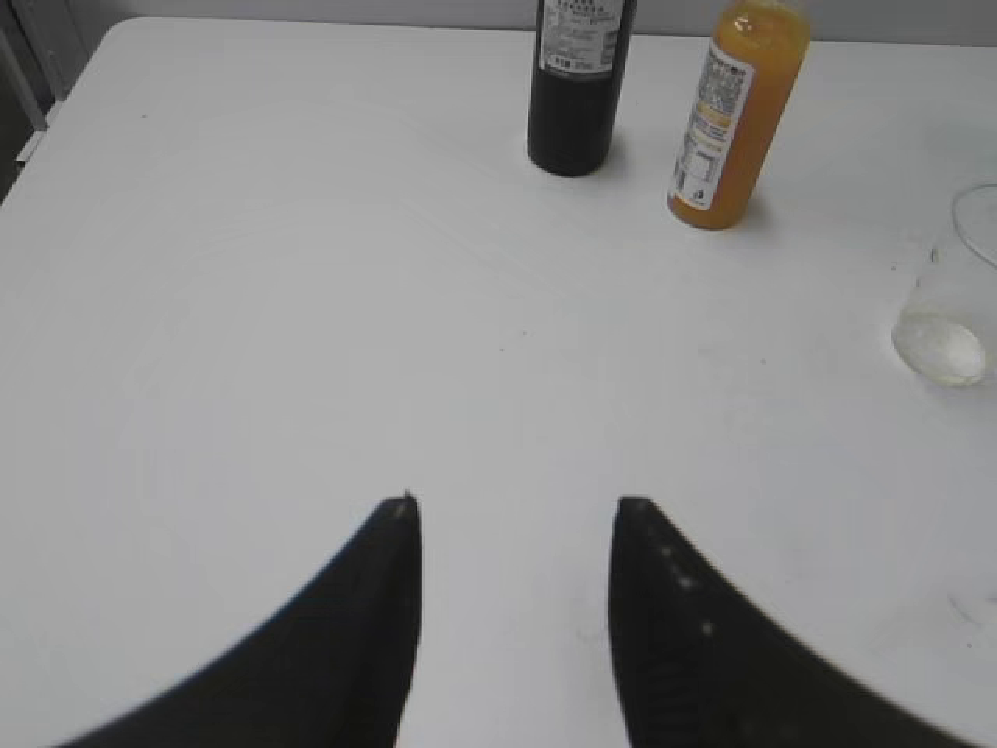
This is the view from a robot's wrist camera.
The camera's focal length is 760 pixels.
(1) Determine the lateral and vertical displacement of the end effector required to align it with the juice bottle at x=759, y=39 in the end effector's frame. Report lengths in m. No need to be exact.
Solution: right 0.14 m / up 0.09 m
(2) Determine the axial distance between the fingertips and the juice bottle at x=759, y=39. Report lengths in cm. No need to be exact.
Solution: 35 cm
